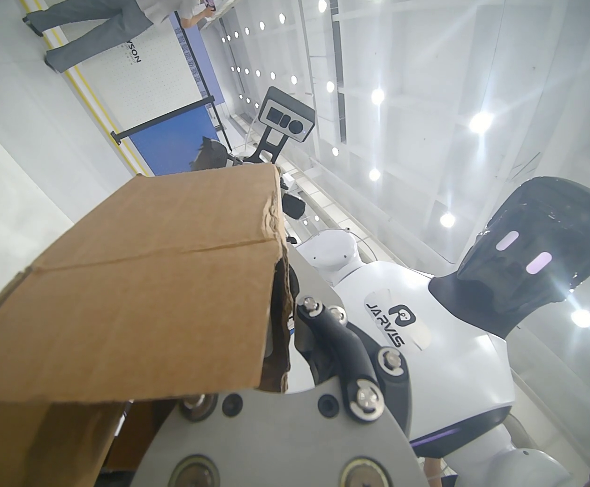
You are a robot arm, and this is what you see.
Could you check which is nearer to the camera, the spot at <303, 379> or the spot at <515, 67>?
The spot at <303, 379>.
How far back from the lens is the spot at <203, 160>? Roughly is fine. Write numbers in words.
Twenty-two centimetres.
What's the distance from my viewpoint to the cardboard wall at pixel <150, 286>? Roughly is fine. Write numbers in words.
Six centimetres.
How far away does the spot at <171, 271> sit from the point where this was shot? Roughly is fine. Write numbers in words.
Seven centimetres.
